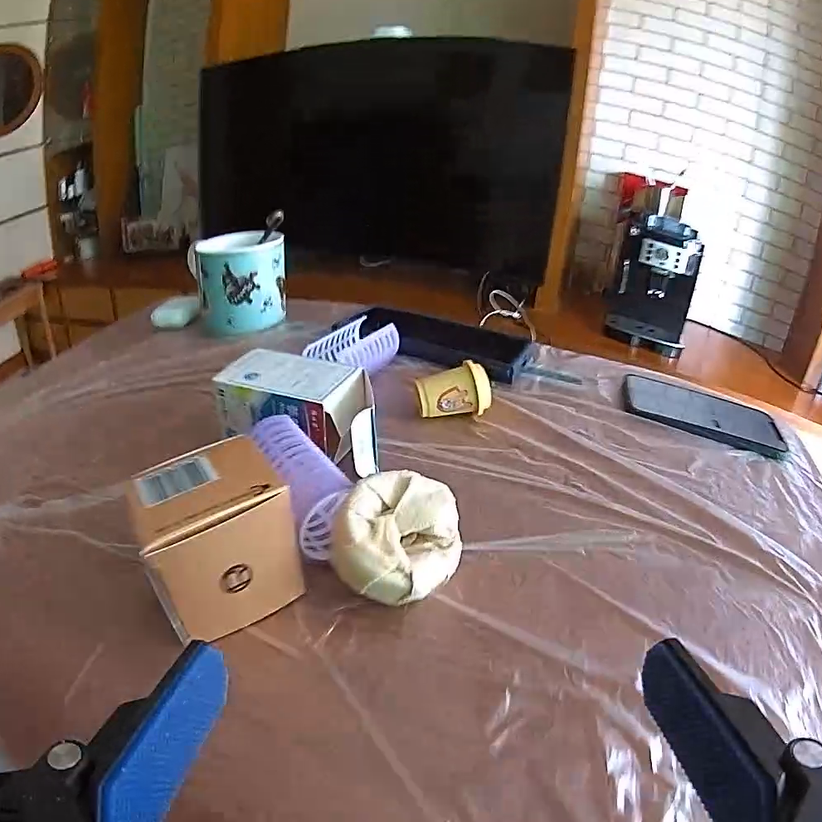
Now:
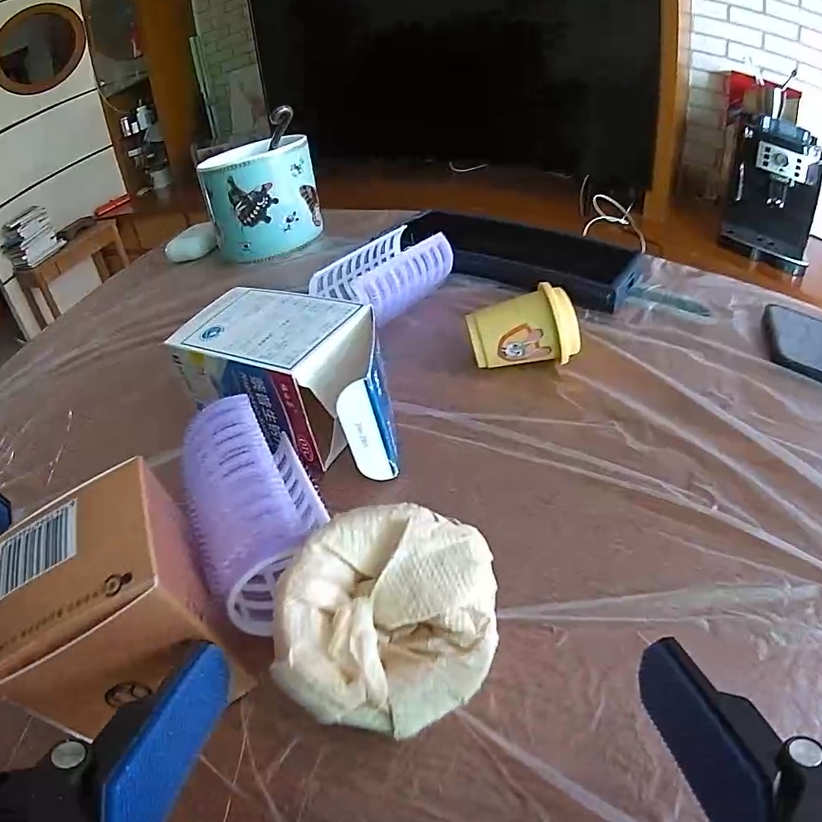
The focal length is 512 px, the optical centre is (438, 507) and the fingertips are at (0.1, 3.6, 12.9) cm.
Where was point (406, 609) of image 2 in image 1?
[413, 522]
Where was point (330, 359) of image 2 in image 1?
[345, 397]
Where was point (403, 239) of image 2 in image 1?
[362, 326]
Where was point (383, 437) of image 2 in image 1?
[373, 448]
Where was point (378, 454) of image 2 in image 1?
[369, 459]
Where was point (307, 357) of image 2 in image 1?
[330, 395]
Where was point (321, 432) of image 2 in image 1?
[331, 444]
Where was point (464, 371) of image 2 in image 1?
[413, 419]
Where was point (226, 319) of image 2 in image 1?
[259, 368]
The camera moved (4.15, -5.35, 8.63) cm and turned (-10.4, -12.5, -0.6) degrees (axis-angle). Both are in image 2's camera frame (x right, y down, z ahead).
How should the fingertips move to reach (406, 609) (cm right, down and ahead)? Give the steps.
Match in image 1: (413, 522)
Lens distortion: small
With the camera's turn undone = (413, 522) rotated by (10.4, 12.5, 0.6) degrees = (527, 428)
Shift in y = 428 - 609 = -181 px
Pixels from centre = 428 - 507 = -79 px
Depth = (focal length · move down - pixels from centre · move ahead) / shift = (512 · (-5.35) - (-79) · 8.63) / (-181) = (-2739.2 - (-681.77)) / (-181) = -2057.43 / (-181) = 11.4 cm
Right of the camera = (x - centre x) · depth / focal length = (406 - 438) · 11.4 / 512 = -0.7 cm
Down from the camera = (y - centre y) · depth / focal length = (609 - 507) · 11.4 / 512 = 2.3 cm
From the fingertips = (right, down, depth) - fingertips = (-0.7, 2.3, 11.4) - (0.1, 3.6, 12.9) = (-0.8, -1.3, -1.5) cm
Between the fingers? maybe
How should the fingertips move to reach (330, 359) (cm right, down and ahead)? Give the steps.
Match in image 1: (345, 397)
Lens distortion: small
With the camera's turn undone = (345, 397) rotated by (10.4, 12.5, 0.6) degrees = (458, 297)
Shift in x = 458 - 330 = 128 px
Pixels from centre = 458 - 438 = 20 px
Depth = (focal length · move right - pixels from centre · move ahead) / shift = (512 · 4.15 - 20 · 8.63) / 128 = (2124.8 - 172.6) / 128 = 1952.2 / 128 = 15.3 cm
Right of the camera ≈ -3.4 cm
Down from the camera ≈ -4.6 cm
From the fingertips = (right, down, depth) - fingertips = (-3.4, -4.6, 15.3) - (0.1, 3.6, 12.9) = (-3.5, -8.2, 2.4) cm
Between the fingers? no
